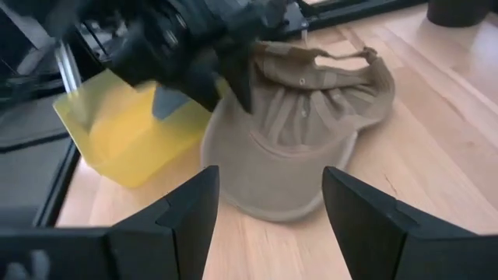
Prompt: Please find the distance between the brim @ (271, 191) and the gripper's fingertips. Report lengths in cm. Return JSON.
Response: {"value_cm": 17.8}

